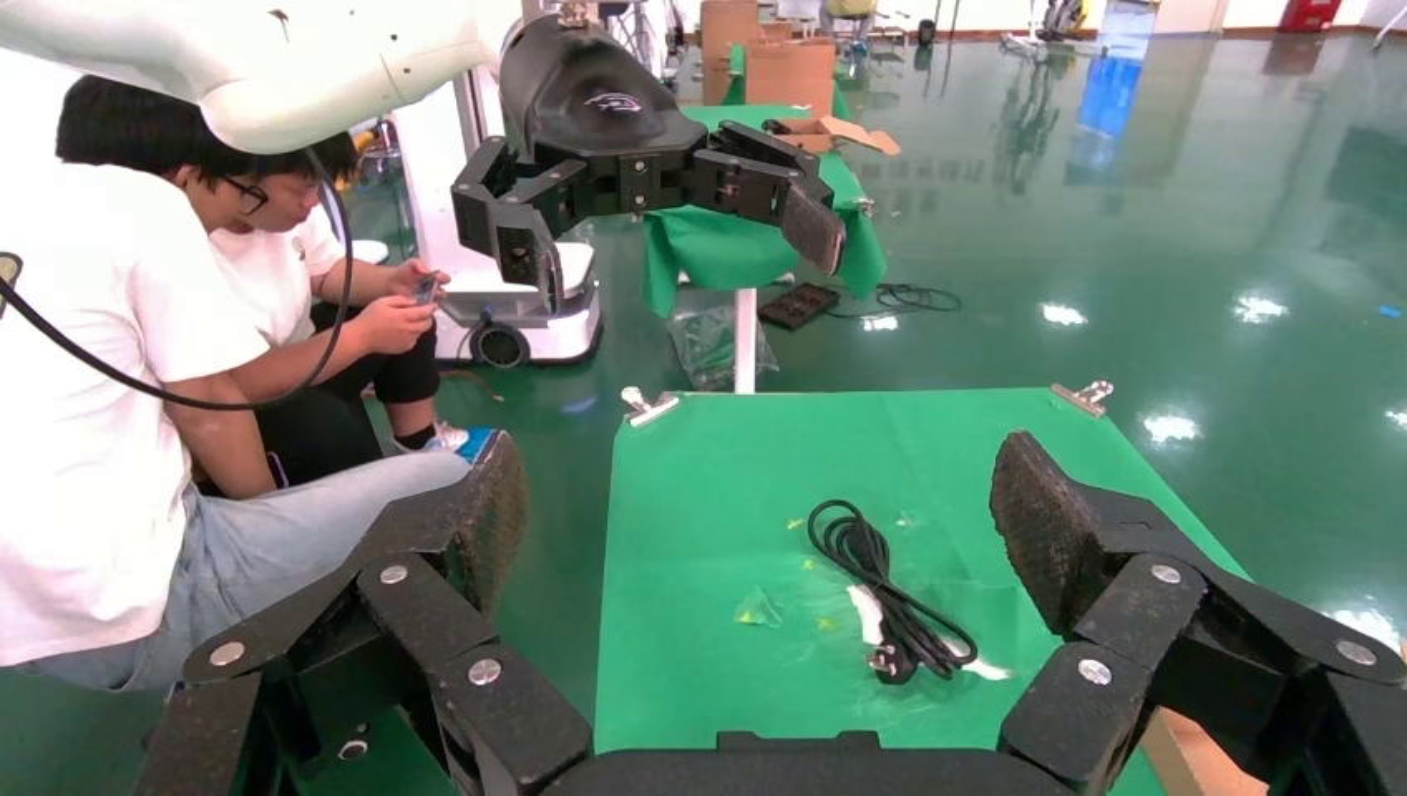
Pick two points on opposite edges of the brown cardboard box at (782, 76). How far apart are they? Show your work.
Actual size ≈ 31.7 cm
Edge pixels: (748, 75), (834, 78)
Apparent size = √((834 - 748)² + (78 - 75)²) = 86 px
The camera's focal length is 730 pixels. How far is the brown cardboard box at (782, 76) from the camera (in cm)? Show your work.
Distance from the camera = focal length · actual size / apparent size = 730 · 31.7 / 86 = 269.1 cm
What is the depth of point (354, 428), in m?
1.229
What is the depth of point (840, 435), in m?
0.873
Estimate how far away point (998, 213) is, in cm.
345.5
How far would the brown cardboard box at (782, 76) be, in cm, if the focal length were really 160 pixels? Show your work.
Distance from the camera = focal length · actual size / apparent size = 160 · 31.7 / 86 = 59.0 cm
